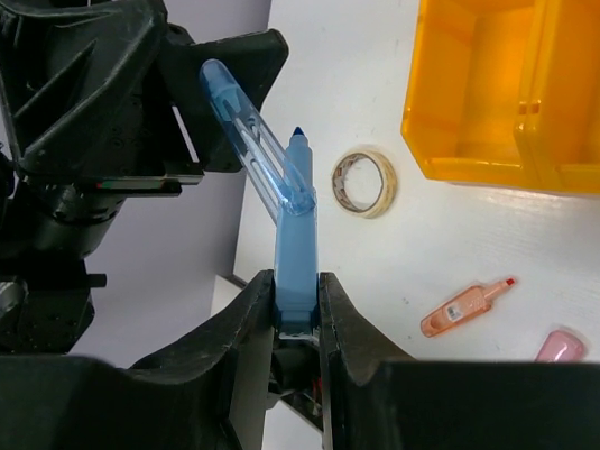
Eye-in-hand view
Estimate how far the spot at (536,10) lies from the spot at (370,247) in the physical scene. (Unit: centimeters)
=> It comes to 30.6 cm.
i need the depth for the spot at (257,58)
(Unit: centimeters)
=> It's about 17.7 cm away.
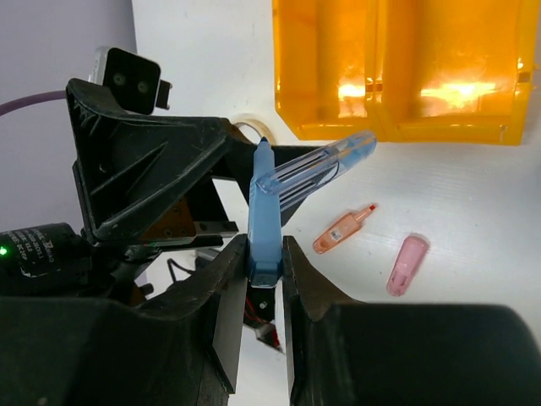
Estimate how far the spot at (444,133) lies from the spot at (505,261) in the physical scene. (Unit: centimeters)
=> It comes to 15.5 cm.
i need the depth for the spot at (341,128)
(Unit: centimeters)
=> It's about 38.5 cm away.
